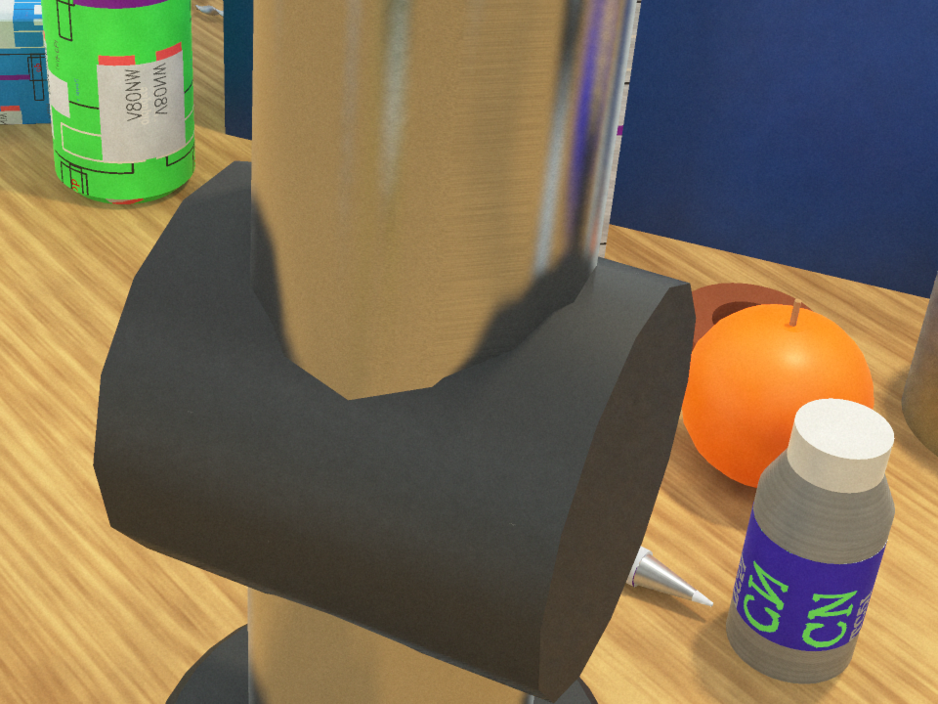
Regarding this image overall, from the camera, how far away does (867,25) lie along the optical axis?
25.94 inches

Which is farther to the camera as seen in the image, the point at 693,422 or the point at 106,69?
the point at 106,69

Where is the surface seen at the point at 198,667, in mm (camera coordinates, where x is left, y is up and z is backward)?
(77, -90, -454)

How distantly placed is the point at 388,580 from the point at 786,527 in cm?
19.2

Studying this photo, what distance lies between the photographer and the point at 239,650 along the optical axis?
0.460 metres

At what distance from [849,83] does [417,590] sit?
0.421 m

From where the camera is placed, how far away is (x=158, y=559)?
53.9 cm

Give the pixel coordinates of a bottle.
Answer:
[814, 545]

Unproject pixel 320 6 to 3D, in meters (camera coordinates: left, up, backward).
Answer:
(0.027, 0.062, -0.285)

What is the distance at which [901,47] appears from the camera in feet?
2.162

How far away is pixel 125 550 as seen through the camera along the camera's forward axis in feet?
1.778

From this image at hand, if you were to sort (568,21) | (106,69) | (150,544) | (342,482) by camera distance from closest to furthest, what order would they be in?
1. (568,21)
2. (342,482)
3. (150,544)
4. (106,69)

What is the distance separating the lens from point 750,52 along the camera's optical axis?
0.682 meters

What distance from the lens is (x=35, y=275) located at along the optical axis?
67.7cm

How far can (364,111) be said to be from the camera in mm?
290

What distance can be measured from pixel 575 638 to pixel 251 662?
0.092 m

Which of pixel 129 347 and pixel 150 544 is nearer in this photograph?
pixel 129 347

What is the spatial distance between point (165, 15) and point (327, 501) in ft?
1.345
